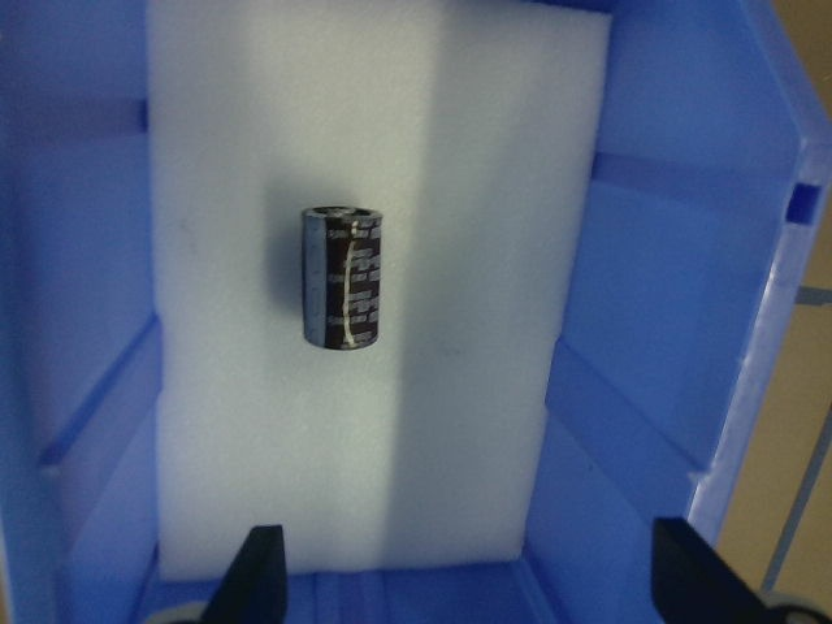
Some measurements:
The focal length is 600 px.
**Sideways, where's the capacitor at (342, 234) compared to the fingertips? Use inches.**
Best guess: 1.6 inches to the left.

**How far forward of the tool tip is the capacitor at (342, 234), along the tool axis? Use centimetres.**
About 7.2 centimetres along the axis.

